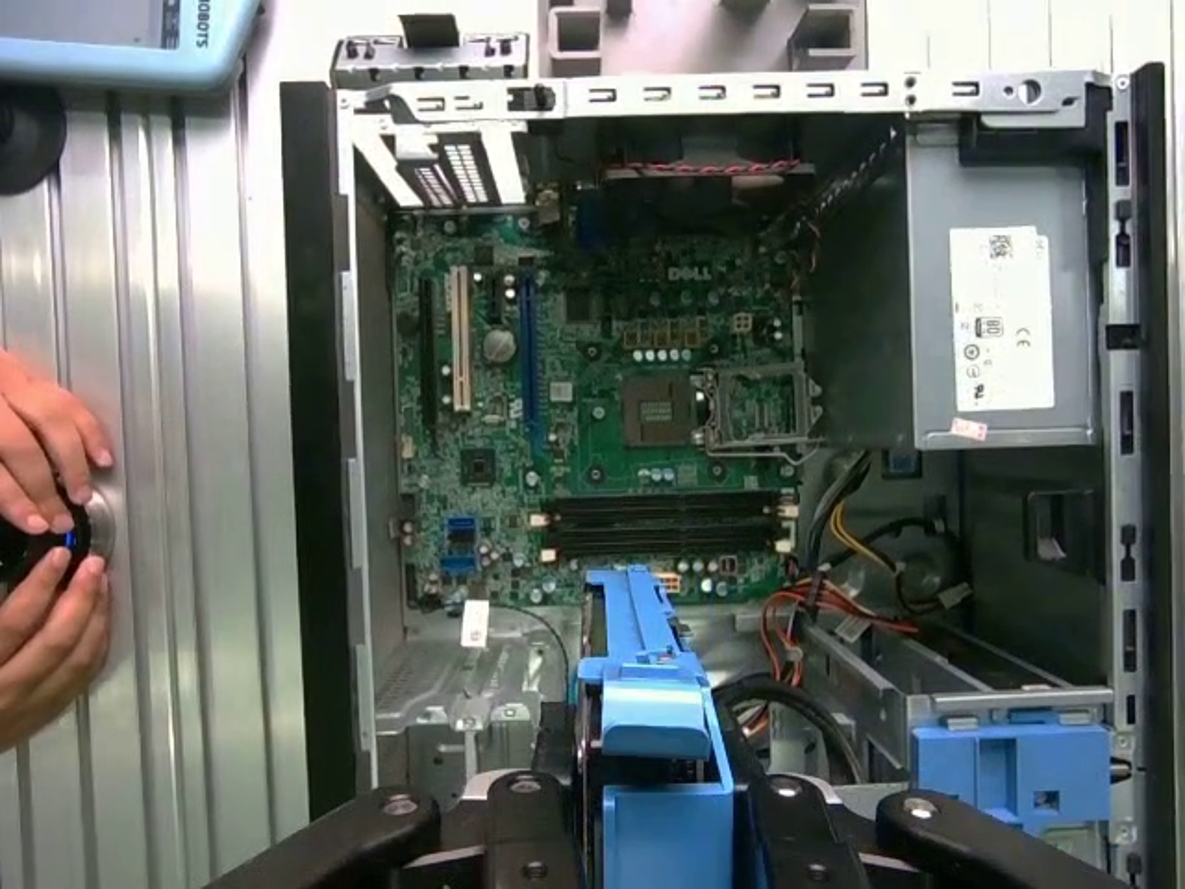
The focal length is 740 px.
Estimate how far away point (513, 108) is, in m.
0.289
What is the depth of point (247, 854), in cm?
47.0
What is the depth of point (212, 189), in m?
0.458
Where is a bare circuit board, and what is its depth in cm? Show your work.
Position in the image: (606, 408)
Edge pixels: (399, 412), (810, 405)
Size in the image = √((810 − 399)² + (412 − 405)²) = 411 px
Physical size ≈ 24.3 cm
Distance from the camera = focal length × physical size ÷ size in the image = 740 × 24.3 ÷ 411 = 43.8 cm
